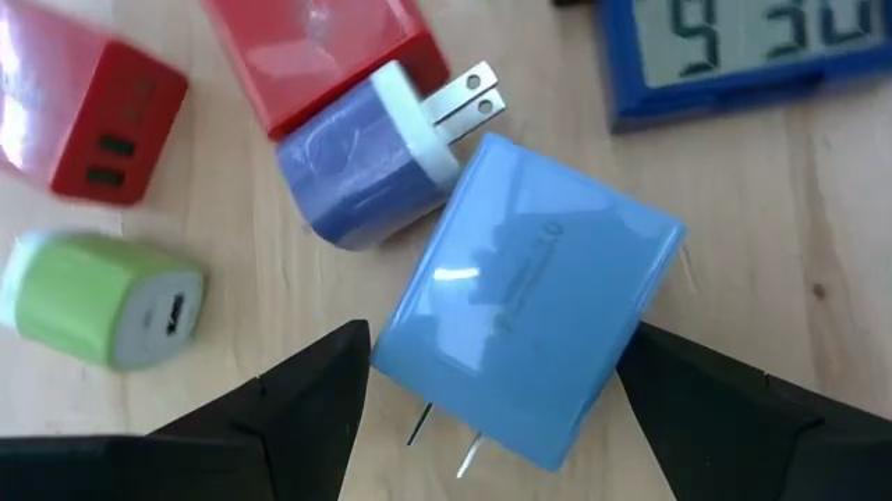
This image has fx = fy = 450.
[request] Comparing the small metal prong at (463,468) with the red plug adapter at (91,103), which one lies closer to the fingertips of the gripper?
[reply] the small metal prong
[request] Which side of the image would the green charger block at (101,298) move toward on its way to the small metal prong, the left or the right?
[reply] right
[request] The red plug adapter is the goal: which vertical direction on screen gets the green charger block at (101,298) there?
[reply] up
